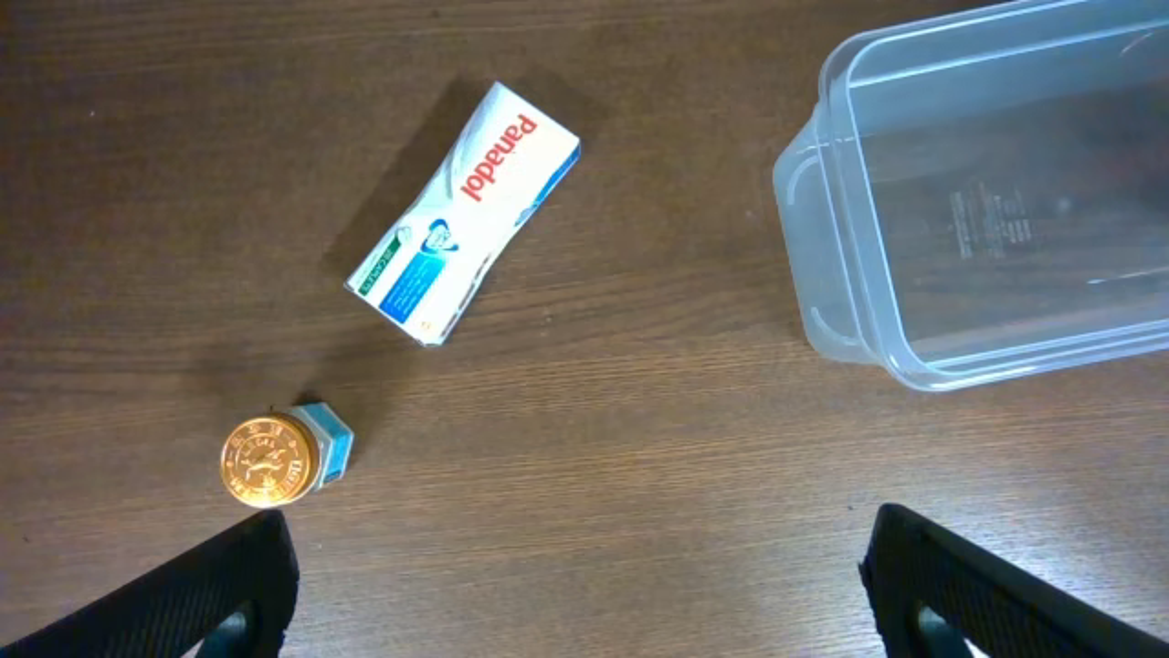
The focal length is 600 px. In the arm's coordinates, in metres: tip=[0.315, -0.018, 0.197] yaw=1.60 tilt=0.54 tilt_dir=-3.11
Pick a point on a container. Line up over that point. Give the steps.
Container: at (972, 167)
Where the gripper would land: (582, 430)
Error right in the picture ~ 0.205 m
Error up in the picture ~ 0.139 m
Picture right, in the arm's axes = (cos(yaw), sin(yaw)) = (cos(1.60), sin(1.60)) = (-0.029, 1.000)
Picture up, in the arm's axes = (-sin(yaw), cos(yaw)) = (-1.000, -0.029)
Move = error right * picture right + error up * picture up = 0.205 * (-0.029, 1.000) + 0.139 * (-1.000, -0.029) = (-0.145, 0.201) m
New position = tip + move = (0.315, -0.018) + (-0.145, 0.201) = (0.170, 0.183) m
Length of the move = sqrt((-0.145)**2 + 0.201**2) = 0.248 m
Lined up before the move (within 0.02 m)? 0.248 >= 0.02, so no
